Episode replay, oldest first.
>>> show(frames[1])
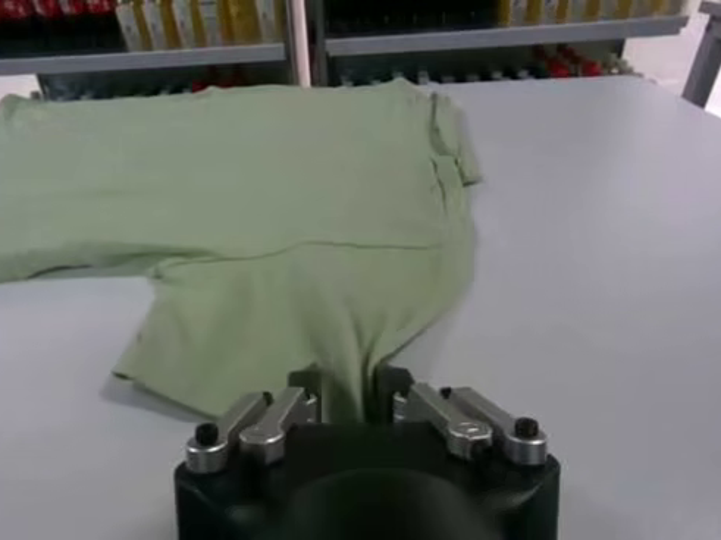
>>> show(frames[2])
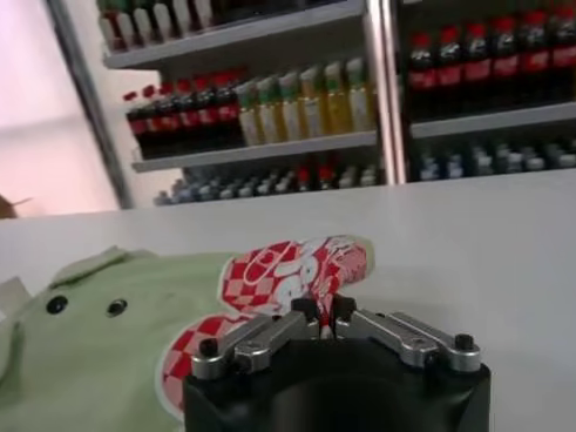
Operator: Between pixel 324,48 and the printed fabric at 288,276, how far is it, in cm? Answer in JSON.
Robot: {"answer_cm": 130.3}
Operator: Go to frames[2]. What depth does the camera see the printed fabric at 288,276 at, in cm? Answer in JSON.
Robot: {"answer_cm": 26.4}
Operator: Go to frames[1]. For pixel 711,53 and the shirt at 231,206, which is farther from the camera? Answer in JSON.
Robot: {"answer": "pixel 711,53"}
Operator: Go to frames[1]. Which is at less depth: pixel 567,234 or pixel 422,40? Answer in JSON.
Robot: {"answer": "pixel 567,234"}
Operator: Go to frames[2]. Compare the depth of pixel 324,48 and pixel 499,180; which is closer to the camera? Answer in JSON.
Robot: {"answer": "pixel 499,180"}
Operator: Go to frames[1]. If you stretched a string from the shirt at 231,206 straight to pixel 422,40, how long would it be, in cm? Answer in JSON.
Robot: {"answer_cm": 103.0}
